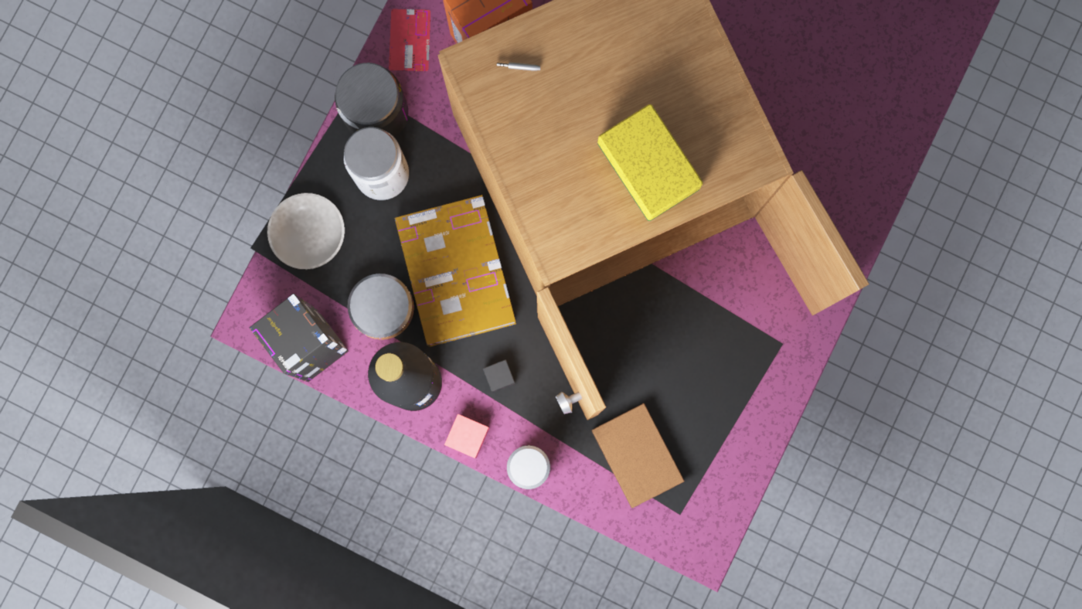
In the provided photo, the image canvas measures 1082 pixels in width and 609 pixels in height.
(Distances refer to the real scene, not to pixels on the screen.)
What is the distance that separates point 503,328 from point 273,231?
13.13 inches

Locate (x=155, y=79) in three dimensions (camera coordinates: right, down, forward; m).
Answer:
(-0.703, -0.411, 2.558)

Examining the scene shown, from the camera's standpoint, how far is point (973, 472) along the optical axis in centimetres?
247.5

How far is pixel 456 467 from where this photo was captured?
2477mm

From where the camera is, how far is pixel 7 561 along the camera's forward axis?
2.46 meters

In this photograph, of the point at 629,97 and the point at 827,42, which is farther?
the point at 827,42

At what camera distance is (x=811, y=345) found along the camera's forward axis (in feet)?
6.13

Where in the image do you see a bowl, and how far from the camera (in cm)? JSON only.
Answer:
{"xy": [305, 231], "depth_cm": 188.4}

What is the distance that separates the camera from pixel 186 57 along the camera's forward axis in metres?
2.56

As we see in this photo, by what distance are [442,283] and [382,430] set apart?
700 millimetres

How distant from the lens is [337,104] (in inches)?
71.66

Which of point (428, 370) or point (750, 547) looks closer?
point (428, 370)

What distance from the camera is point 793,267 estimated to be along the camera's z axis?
1.83 meters

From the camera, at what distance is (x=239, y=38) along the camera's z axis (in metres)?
2.57

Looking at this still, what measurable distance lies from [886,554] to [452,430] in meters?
1.00

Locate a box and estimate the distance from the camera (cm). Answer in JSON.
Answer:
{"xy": [637, 456], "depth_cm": 182.6}

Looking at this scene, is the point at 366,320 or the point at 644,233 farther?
the point at 366,320

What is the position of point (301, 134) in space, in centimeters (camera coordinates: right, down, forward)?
(-43.4, -31.0, 254.6)

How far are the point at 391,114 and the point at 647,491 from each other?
59.0 cm
